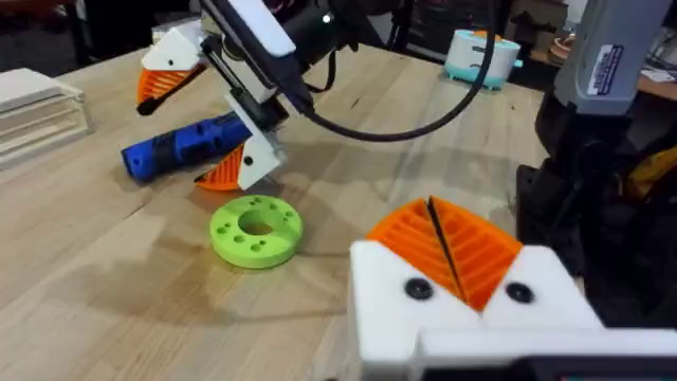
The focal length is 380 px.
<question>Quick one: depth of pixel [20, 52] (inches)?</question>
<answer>102.2 inches</answer>
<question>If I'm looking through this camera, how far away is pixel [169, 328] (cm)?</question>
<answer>29.7 centimetres</answer>
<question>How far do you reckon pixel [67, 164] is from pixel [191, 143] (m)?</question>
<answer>0.138 metres</answer>
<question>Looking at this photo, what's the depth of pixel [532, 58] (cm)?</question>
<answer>136.1 centimetres</answer>
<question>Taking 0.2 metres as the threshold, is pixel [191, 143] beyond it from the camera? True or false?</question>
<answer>true</answer>
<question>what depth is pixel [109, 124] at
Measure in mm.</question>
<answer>509 millimetres</answer>
